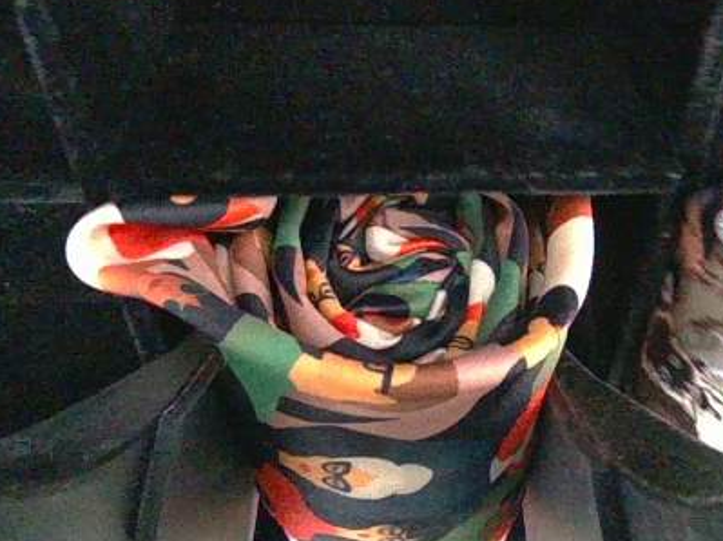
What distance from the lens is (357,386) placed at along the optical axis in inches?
3.49

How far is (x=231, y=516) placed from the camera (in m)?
0.108

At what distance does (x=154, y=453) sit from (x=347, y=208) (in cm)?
5.0

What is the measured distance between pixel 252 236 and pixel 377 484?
0.041 m

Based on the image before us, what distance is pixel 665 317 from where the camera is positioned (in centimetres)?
11.7

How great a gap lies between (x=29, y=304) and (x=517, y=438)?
0.466 feet

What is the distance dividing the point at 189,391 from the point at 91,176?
34 mm

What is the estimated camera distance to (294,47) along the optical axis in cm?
13.2

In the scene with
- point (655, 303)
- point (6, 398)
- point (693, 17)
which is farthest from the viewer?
point (6, 398)

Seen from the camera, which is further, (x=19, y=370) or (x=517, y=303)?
(x=19, y=370)

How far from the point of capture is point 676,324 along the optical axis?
0.366 ft

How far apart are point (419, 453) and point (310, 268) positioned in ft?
0.108

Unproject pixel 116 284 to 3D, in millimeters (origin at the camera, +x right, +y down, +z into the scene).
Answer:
(-32, 2, 97)

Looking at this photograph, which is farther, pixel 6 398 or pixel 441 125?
pixel 6 398

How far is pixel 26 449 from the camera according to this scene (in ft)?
0.244

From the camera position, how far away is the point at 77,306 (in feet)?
0.630

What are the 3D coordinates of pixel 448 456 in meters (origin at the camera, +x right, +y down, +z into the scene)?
(0.012, 0.026, 0.098)

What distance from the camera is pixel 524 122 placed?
11.1 cm

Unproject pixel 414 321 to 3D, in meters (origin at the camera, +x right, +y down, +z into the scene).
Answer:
(0.008, 0.008, 0.109)

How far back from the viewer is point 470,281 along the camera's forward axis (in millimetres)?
108

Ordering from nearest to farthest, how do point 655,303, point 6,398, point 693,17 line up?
point 693,17 → point 655,303 → point 6,398

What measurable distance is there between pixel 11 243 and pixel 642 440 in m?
0.156

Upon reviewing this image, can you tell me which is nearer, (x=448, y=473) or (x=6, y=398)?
(x=448, y=473)
